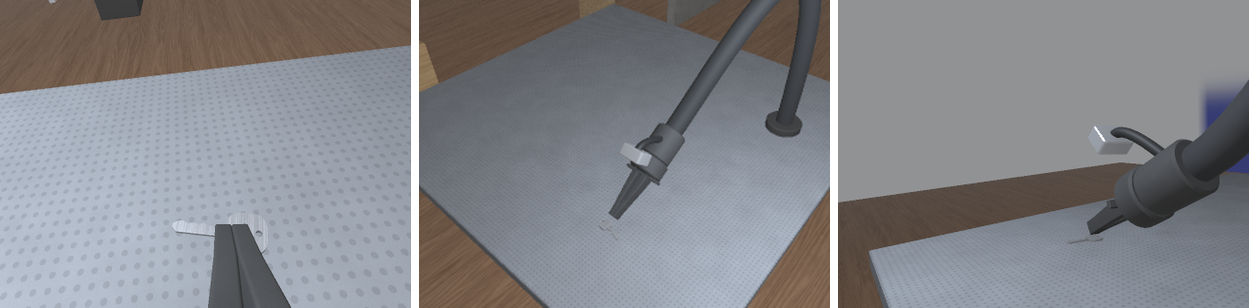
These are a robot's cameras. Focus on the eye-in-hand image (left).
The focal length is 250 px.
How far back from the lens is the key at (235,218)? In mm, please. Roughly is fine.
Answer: I'd estimate 155 mm.
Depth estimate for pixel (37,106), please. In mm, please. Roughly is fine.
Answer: It's about 255 mm away.
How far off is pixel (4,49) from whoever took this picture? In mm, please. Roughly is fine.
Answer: Its depth is about 1840 mm.
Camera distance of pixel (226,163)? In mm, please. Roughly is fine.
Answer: About 188 mm from the camera.
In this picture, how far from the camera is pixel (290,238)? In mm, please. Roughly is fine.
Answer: I'd say 148 mm.
